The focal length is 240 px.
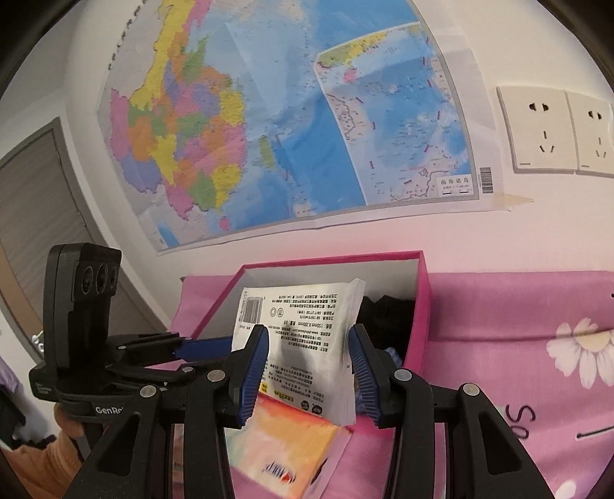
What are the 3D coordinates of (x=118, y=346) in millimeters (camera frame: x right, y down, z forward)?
(-154, 62, 138)

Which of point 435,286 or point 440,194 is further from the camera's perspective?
point 435,286

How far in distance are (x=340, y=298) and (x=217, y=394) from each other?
7.9 cm

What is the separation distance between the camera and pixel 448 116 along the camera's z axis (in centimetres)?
15.9

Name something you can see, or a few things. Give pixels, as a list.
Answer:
- pink cloth [518,307]

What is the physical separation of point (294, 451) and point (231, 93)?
0.411m

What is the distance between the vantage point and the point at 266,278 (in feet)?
1.258

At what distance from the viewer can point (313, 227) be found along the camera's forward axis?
12.84 inches

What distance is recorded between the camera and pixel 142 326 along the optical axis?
1.230 m

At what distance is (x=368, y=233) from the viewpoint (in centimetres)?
29.4

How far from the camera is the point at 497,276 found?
0.215 meters

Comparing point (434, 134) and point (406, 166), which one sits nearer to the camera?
point (434, 134)

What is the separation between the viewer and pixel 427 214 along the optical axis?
0.772 ft

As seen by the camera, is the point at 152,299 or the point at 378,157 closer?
the point at 378,157

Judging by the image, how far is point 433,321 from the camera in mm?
255

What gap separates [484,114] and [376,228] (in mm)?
190

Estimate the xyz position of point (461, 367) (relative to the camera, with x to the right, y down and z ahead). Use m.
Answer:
(0.167, 0.106, 0.204)

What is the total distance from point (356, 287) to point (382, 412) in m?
0.071
